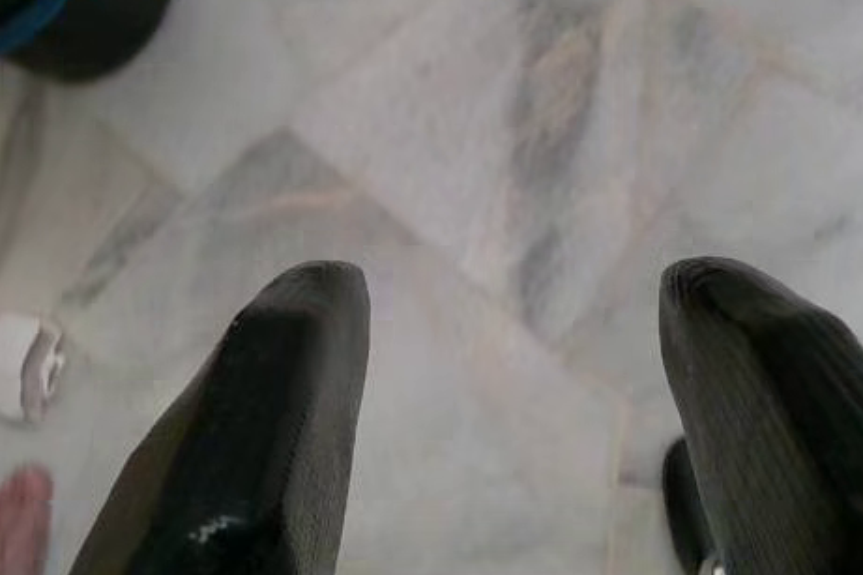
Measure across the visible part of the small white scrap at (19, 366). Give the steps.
Physical size ≈ 10.5 cm
Opposite edges: (4, 416), (35, 318)
Apparent size = √((35 − 4)² + (416 − 318)²) = 103 px
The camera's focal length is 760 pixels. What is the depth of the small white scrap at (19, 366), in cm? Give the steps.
Depth = focal length × physical size ÷ apparent size = 760 × 10.5 ÷ 103 = 77.5 cm
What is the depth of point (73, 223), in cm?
82.5
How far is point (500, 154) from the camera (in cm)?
70.1
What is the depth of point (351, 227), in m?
0.73
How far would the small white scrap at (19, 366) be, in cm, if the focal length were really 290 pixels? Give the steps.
Depth = focal length × physical size ÷ apparent size = 290 × 10.5 ÷ 103 = 29.6 cm
